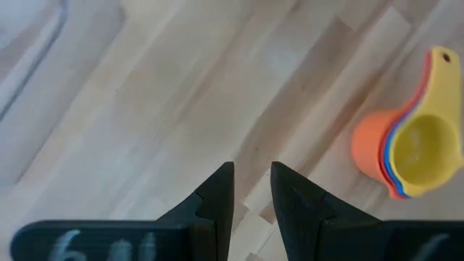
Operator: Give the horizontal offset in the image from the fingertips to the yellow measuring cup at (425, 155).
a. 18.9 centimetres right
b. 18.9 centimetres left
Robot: a.
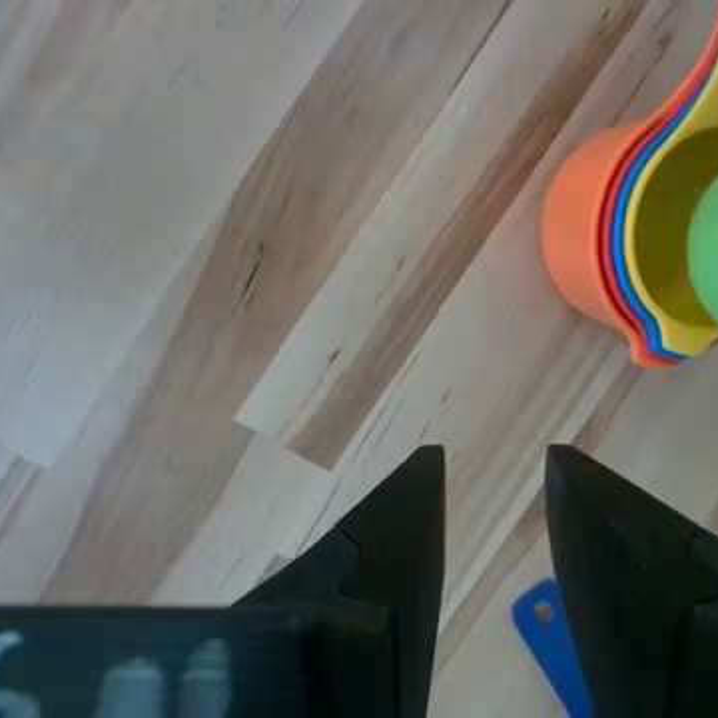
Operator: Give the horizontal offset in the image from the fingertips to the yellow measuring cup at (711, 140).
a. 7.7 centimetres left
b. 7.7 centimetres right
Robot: b.
